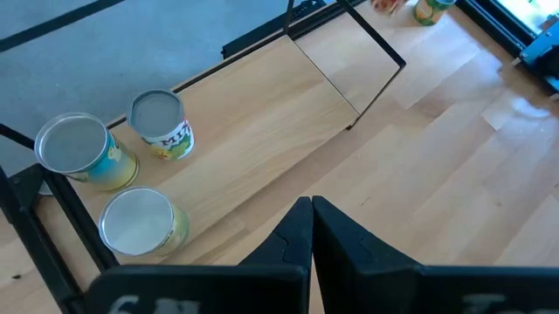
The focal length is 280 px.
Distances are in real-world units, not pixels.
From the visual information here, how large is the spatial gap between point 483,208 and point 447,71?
288 mm

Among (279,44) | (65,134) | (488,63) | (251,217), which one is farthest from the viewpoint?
(488,63)

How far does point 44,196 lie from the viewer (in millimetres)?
391

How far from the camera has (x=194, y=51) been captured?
1511 millimetres

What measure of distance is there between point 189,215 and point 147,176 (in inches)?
3.17

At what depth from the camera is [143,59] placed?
1.455 m

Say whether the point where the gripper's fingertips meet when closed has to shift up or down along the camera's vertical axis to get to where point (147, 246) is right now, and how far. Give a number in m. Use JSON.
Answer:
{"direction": "down", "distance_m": 0.064}

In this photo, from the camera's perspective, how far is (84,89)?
1.355m

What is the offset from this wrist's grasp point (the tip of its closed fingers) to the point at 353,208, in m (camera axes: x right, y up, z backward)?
(0.106, -0.060, -0.351)

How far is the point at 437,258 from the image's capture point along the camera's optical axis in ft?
1.482

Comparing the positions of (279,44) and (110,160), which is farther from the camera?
(279,44)

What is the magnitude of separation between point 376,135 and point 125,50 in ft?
4.805

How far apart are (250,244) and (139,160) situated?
0.649ft

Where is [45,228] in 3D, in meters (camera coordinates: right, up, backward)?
(-0.321, -0.095, -0.380)

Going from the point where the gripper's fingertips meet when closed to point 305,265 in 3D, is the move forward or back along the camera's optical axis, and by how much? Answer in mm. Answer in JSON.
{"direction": "back", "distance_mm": 50}

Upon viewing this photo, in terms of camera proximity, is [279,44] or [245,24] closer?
[279,44]

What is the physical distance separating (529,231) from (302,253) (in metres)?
0.615

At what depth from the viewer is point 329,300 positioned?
7.7cm

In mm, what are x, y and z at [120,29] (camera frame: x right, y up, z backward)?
(-865, 698, -1497)

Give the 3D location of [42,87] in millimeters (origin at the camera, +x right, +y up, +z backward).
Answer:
(-1140, 342, -1331)

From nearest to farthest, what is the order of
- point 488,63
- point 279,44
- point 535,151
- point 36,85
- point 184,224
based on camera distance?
1. point 184,224
2. point 279,44
3. point 535,151
4. point 488,63
5. point 36,85

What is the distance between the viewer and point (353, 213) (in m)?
0.457

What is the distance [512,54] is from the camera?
630mm

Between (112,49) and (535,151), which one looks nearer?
(535,151)

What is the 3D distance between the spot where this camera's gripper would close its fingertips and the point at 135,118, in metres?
0.290

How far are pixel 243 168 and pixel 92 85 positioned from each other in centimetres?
134.7

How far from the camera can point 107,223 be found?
10.60 inches
